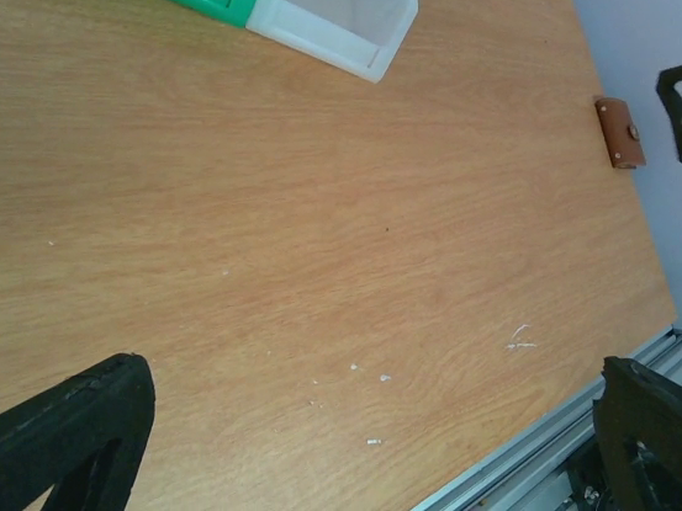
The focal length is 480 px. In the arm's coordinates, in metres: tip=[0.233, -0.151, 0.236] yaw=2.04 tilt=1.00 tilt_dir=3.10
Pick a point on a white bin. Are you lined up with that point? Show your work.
White bin: at (290, 17)
Going straight down, the gripper lands at: (124, 387)
Error right in the image ≈ 0.059 m
Error up in the image ≈ 0.263 m
Image right, in the arm's axes = (cos(yaw), sin(yaw)) = (cos(2.04), sin(2.04)) = (-0.452, 0.892)
Image up, in the arm's axes = (-sin(yaw), cos(yaw)) = (-0.892, -0.452)
Move = error right × image right + error up × image up = 0.059 × (-0.452, 0.892) + 0.263 × (-0.892, -0.452) = (-0.261, -0.066) m
New position = tip + move = (0.233, -0.151) + (-0.261, -0.066) = (-0.028, -0.217) m
Length of the move = √((-0.261)² + (-0.066)²) = 0.269 m
Lined up (within 0.02 m)? 0.269 ≥ 0.02, so no
